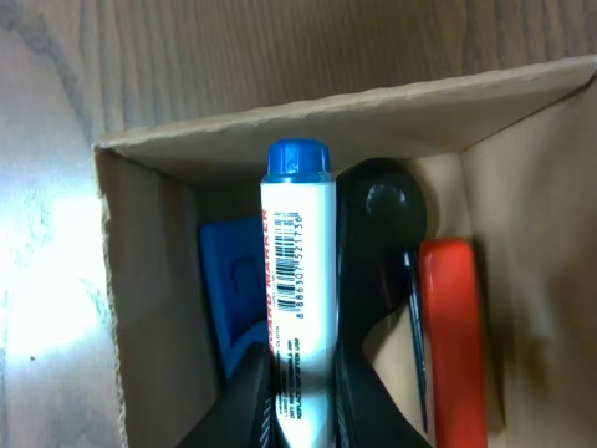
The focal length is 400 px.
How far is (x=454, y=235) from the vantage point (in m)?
0.199

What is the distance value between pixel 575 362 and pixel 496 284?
2.00 inches

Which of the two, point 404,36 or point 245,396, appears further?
point 404,36

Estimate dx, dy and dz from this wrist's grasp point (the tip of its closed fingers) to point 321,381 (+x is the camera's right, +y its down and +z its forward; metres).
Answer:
(0.002, -0.002, -0.013)

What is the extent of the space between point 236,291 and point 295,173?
11.1 cm

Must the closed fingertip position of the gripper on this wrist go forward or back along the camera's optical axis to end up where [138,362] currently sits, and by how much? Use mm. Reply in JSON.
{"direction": "forward", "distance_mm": 18}

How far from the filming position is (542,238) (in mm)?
142

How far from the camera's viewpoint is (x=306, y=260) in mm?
77

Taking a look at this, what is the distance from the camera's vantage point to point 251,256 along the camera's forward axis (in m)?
0.183

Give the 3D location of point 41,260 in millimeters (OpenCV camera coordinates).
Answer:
(-127, 18, 203)

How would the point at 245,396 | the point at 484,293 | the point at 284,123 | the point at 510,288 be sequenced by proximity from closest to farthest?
the point at 245,396, the point at 284,123, the point at 510,288, the point at 484,293

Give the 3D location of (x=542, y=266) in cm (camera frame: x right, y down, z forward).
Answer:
(9.0, 1.6, 14.4)

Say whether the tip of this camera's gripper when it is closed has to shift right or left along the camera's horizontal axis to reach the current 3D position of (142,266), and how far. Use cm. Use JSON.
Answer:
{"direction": "left", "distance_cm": 4.9}

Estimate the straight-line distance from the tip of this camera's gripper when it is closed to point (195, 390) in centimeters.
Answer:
7.2

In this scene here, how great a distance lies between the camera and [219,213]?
19.8 cm

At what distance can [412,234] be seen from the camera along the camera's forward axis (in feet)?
0.573

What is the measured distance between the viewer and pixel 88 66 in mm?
204

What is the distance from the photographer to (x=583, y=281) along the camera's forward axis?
12.4cm

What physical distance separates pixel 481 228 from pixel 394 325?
0.063 m

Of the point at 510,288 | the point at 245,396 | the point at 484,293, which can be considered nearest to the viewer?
the point at 245,396

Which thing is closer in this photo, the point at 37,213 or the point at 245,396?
the point at 245,396

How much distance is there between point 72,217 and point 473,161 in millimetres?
197

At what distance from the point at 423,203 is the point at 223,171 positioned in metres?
0.088

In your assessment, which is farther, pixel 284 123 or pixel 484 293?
pixel 484 293

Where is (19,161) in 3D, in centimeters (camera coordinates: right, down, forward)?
(-13.9, -3.1, 20.4)

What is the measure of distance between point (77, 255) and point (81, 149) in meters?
0.053

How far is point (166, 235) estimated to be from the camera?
0.469ft
